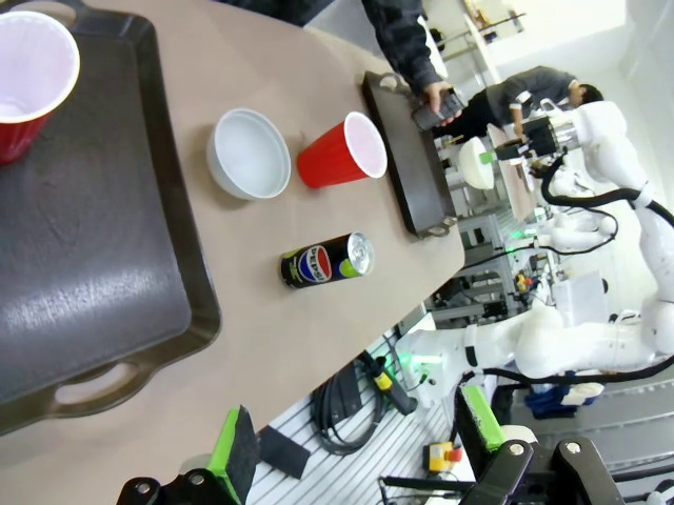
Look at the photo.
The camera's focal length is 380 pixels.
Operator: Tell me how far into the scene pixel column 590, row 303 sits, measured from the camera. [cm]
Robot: Around 258.6 cm.
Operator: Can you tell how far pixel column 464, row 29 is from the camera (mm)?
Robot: Around 4210 mm.
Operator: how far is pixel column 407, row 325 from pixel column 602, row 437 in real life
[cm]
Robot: Around 373.7 cm.
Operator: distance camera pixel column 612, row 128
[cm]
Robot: Around 58.8 cm.
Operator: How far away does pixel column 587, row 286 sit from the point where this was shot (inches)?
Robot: Around 104.3 in.
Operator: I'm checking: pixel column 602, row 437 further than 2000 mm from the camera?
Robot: Yes.
